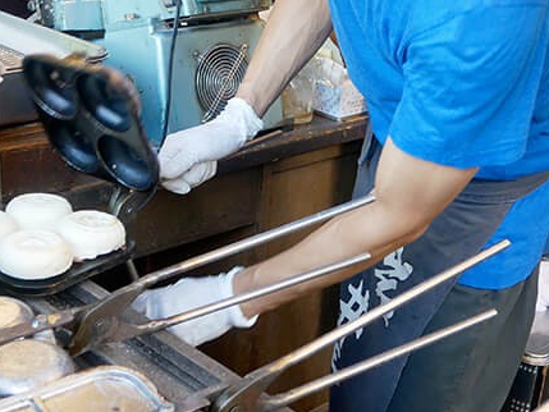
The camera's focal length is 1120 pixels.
Give the depth of the long metal rod at pixel [384, 310] relative to the camera.
[a] 167.9cm
[b] 531.8cm
[c] 298.8cm
[d] 94.3cm
Answer: d
Report the depth value at the electric cord at pixel [170, 67].
[a] 49.3cm
[b] 87.3cm
[c] 154.7cm
[d] 274.1cm
Answer: c
camera to the spot at [108, 344] distance pls
[a] 102.5cm
[b] 60.5cm
Answer: a
What depth does the camera see the spot at [15, 401] at?
[a] 49.9cm
[b] 93.1cm
Answer: b
How far is the spot at [44, 364] from where the picture was taken?
[a] 18.7cm
[b] 56.1cm
[c] 97.1cm
[d] 32.4cm
Answer: c
